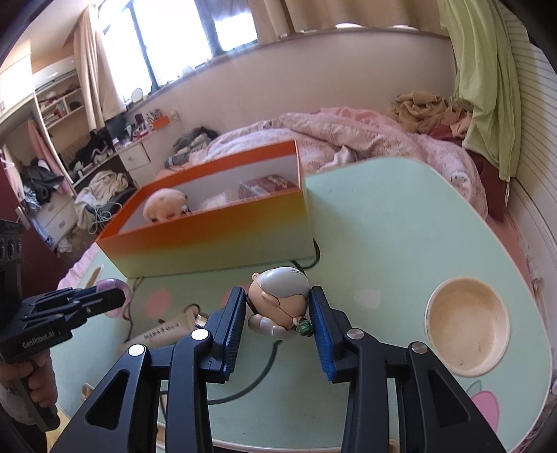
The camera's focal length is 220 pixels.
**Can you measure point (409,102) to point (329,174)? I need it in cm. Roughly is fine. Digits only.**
85

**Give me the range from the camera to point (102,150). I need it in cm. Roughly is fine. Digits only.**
150

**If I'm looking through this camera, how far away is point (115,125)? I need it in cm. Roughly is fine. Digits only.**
146

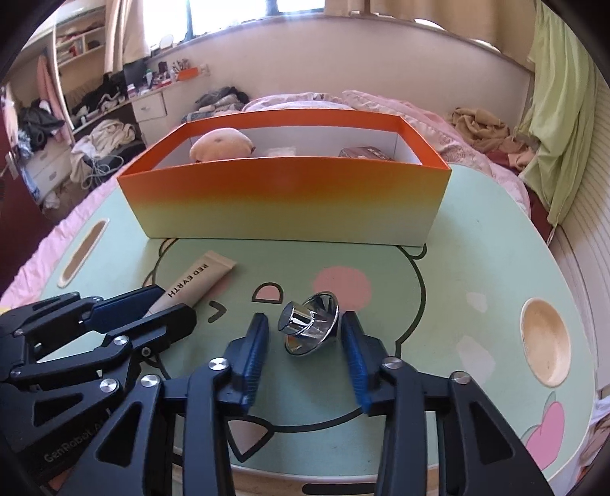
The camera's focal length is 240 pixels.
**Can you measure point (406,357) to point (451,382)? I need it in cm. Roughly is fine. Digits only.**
5

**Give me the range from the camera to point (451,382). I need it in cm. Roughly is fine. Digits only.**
6

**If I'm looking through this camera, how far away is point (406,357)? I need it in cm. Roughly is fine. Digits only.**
11

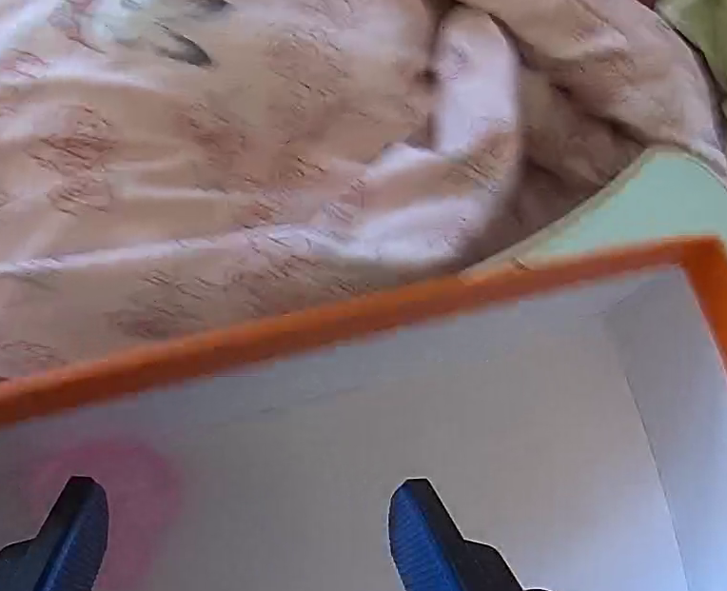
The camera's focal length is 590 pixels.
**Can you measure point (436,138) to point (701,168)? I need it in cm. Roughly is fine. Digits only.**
17

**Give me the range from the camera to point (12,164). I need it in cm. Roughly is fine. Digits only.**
22

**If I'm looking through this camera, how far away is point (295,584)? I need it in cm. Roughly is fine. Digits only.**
15

